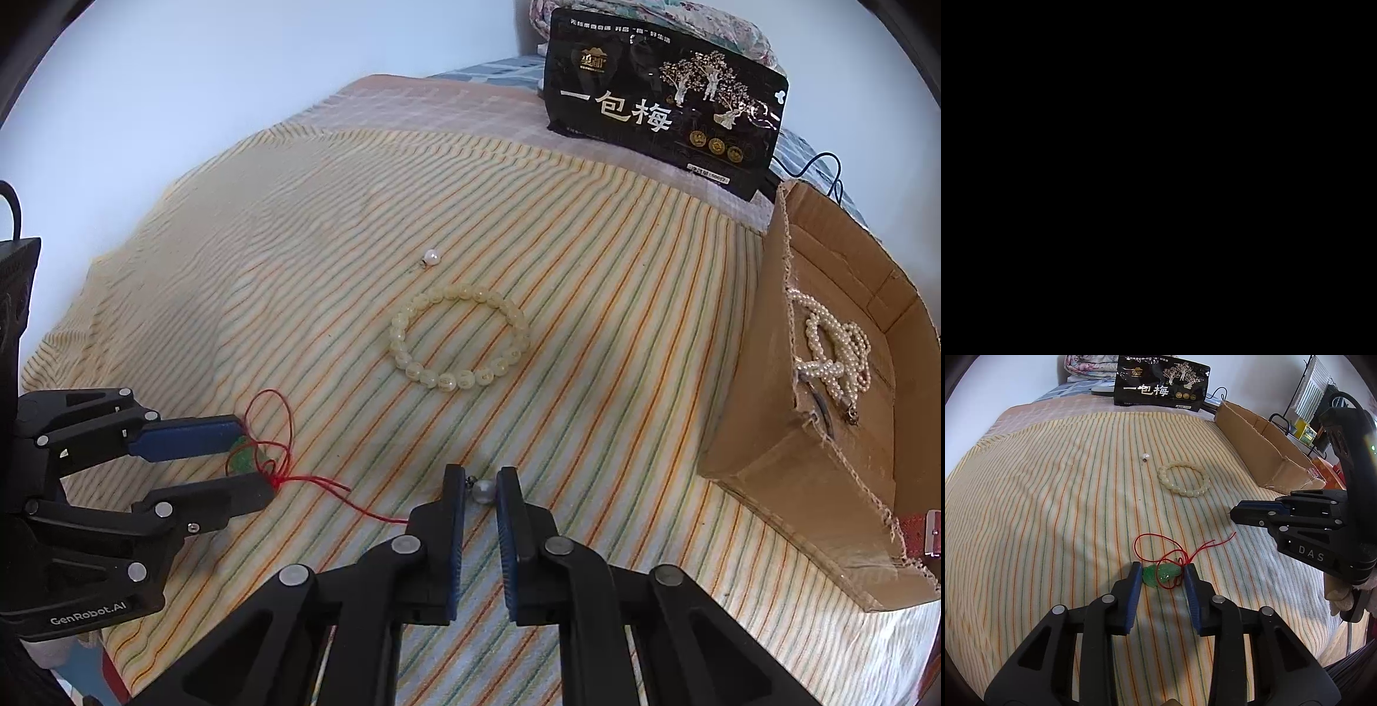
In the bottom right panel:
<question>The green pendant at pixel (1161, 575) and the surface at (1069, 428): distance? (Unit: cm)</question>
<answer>27.0</answer>
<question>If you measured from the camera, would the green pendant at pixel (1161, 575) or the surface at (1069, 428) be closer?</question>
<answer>green pendant at pixel (1161, 575)</answer>
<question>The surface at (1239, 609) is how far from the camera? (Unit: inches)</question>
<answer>2.6</answer>
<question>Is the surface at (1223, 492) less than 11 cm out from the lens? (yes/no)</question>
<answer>no</answer>
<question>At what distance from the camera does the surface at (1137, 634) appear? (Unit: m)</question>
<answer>0.093</answer>
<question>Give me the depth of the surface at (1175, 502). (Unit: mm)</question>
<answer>160</answer>
